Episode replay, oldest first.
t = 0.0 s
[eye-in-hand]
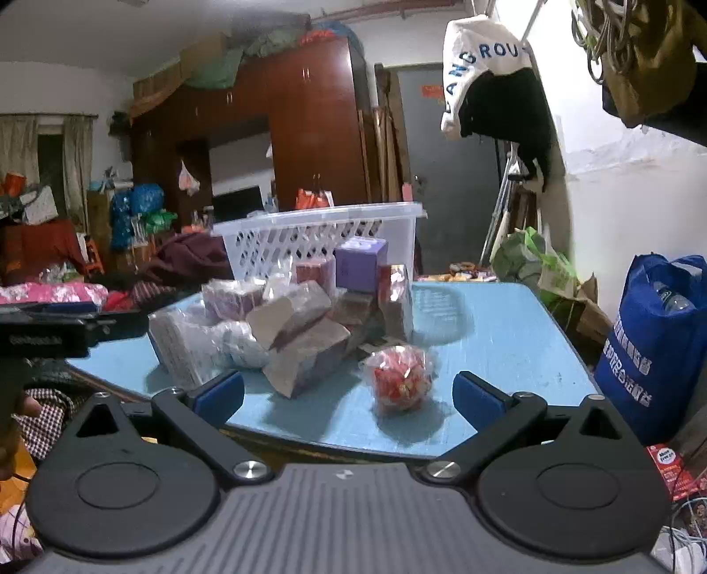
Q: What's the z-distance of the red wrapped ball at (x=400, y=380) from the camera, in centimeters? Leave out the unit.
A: 20
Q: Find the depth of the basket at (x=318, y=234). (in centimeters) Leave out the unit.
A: 39
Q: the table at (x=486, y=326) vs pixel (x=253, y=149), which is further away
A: pixel (x=253, y=149)
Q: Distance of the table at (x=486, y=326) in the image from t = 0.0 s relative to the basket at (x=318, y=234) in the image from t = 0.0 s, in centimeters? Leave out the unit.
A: 22
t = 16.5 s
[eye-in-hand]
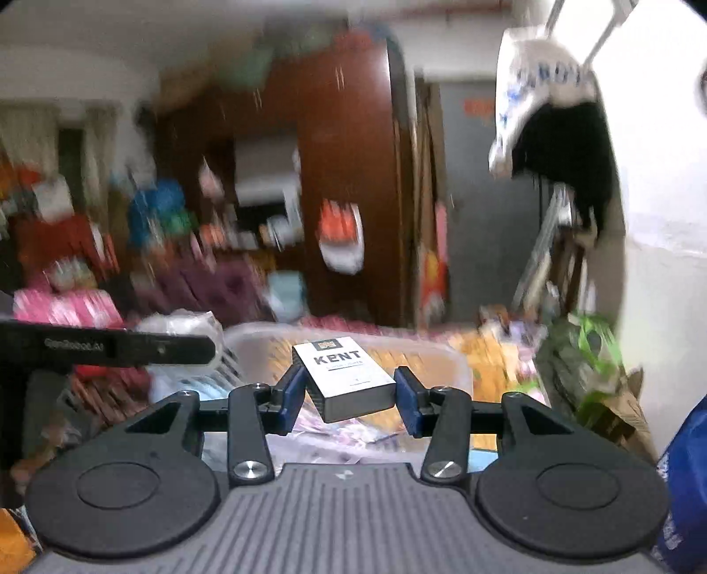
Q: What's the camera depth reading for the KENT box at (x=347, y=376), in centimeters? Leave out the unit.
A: 13
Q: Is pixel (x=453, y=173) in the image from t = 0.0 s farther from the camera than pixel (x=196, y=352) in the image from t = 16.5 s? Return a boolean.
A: True
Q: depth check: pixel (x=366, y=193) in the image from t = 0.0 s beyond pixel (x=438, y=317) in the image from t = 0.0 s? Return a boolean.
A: True
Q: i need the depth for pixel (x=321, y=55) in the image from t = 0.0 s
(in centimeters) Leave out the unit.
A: 224
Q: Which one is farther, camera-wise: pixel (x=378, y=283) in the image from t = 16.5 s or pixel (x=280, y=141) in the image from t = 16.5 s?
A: pixel (x=280, y=141) in the image from t = 16.5 s
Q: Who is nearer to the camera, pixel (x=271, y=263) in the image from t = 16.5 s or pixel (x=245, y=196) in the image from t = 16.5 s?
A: pixel (x=271, y=263) in the image from t = 16.5 s
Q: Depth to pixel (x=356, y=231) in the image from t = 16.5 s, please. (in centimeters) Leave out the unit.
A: 241
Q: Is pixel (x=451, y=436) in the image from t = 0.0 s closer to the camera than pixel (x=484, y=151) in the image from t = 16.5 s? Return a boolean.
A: True
